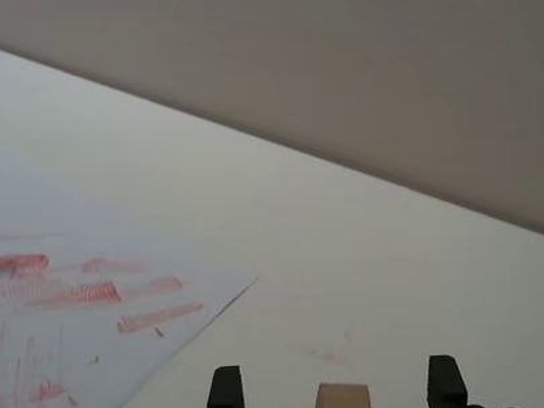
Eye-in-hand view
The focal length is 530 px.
Point (126, 135) vs point (454, 104): is the first one nearer the camera? (yes/no)
Answer: No
Depth of point (12, 314) from the viewer? Tell me briefly.
Answer: About 272mm.
Is point (111, 341) set back farther from the camera than point (474, 174)? (yes/no)
Answer: No
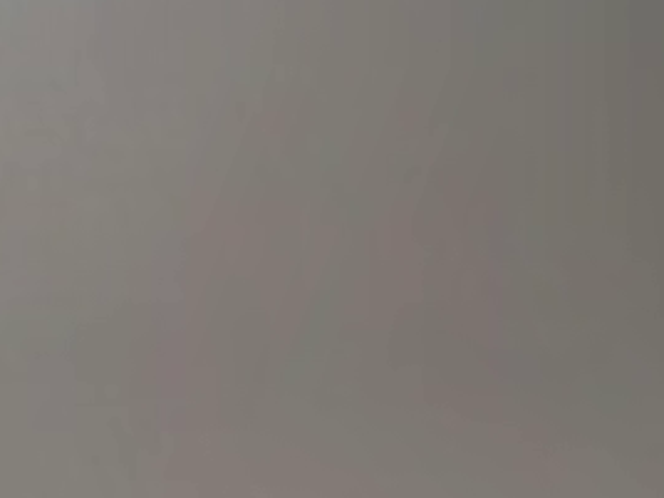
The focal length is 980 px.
Depth of point (35, 184) from the viewer? Tell me briefly.
Answer: About 360mm.
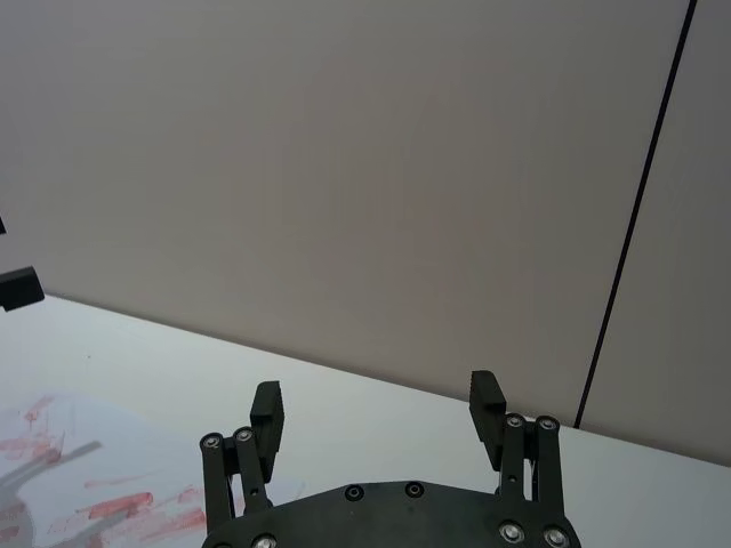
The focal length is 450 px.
Depth of point (184, 485) from the viewer? Tell me briefly.
Answer: About 356mm.
